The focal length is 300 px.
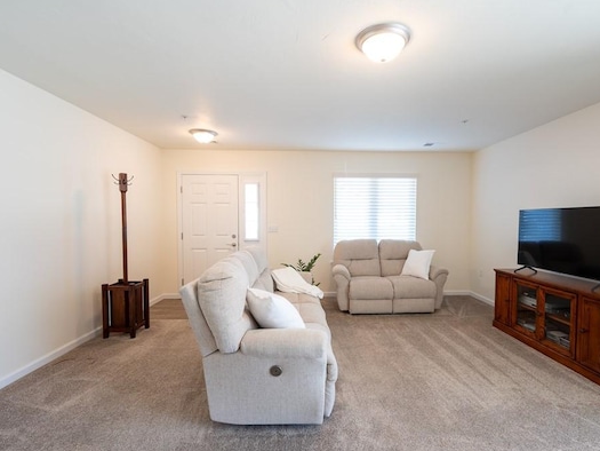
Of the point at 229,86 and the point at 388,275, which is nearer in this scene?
the point at 229,86

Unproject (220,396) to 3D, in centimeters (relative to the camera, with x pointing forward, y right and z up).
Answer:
(183, -48, -104)

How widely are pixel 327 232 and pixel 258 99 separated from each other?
2703mm

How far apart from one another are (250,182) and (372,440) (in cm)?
409

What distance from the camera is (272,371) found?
5.84 feet

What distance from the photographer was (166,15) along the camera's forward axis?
5.76 feet

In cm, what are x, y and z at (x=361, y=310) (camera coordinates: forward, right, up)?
(402, 86, -117)

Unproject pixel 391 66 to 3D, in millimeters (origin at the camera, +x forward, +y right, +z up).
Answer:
(2208, 689, 1175)

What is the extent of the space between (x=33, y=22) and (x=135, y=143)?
8.34 ft

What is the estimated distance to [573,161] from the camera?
3.02 meters

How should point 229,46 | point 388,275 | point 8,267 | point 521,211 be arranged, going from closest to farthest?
point 229,46 → point 8,267 → point 521,211 → point 388,275

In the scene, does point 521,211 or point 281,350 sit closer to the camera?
point 281,350

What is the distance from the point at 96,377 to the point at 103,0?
8.68ft

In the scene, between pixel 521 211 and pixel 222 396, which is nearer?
pixel 222 396

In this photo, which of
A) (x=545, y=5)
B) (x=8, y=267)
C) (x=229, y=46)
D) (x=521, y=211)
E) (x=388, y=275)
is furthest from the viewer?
(x=388, y=275)

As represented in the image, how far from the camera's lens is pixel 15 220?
2.55 metres

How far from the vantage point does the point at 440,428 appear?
1.77 metres

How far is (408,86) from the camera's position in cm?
251

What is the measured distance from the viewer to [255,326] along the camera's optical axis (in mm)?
2036

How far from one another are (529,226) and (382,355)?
220cm

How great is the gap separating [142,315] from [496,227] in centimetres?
497

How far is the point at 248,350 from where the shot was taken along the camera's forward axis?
5.80 ft

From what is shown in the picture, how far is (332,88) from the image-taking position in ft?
8.56
